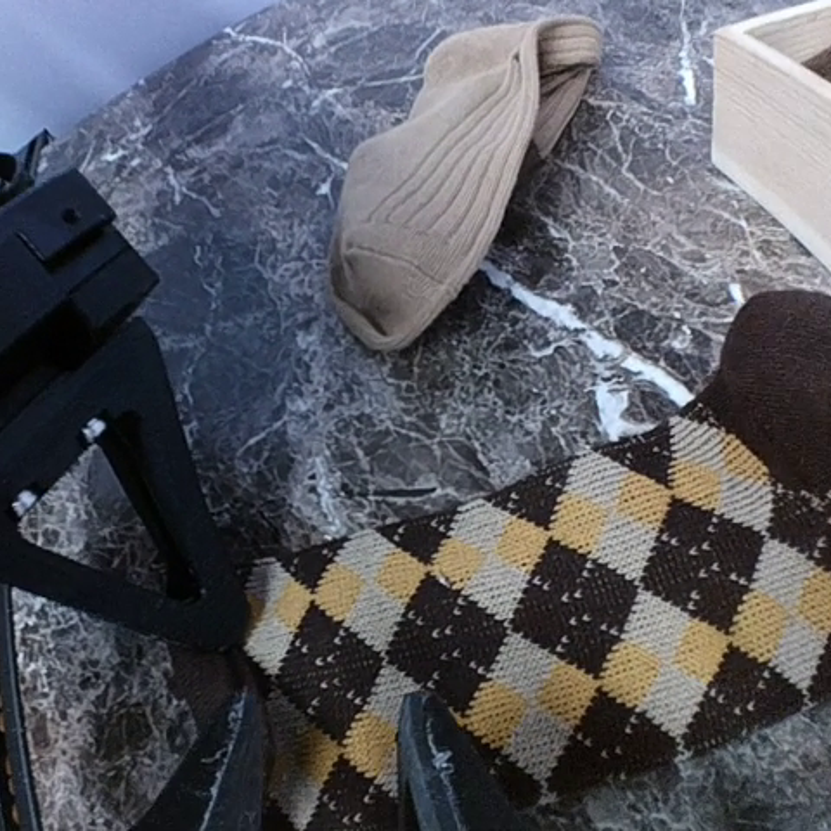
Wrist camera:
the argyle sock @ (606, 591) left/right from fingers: right 0.06 m
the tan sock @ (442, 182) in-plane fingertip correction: right 0.03 m / up 0.08 m
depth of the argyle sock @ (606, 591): 0.12 m
